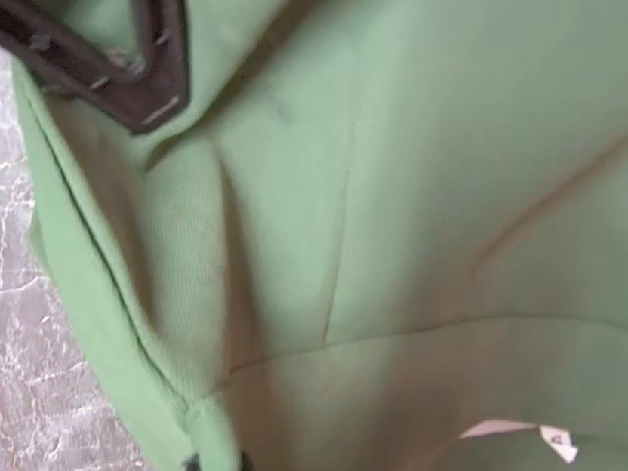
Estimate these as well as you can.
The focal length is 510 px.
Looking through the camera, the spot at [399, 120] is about 0.137m away.
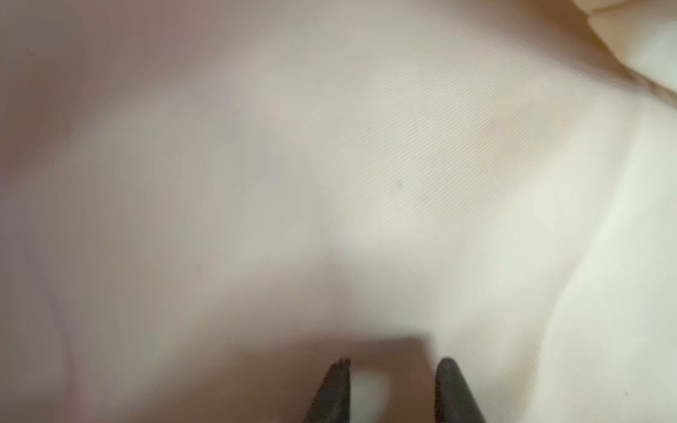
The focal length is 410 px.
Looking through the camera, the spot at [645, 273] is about 0.109m away.
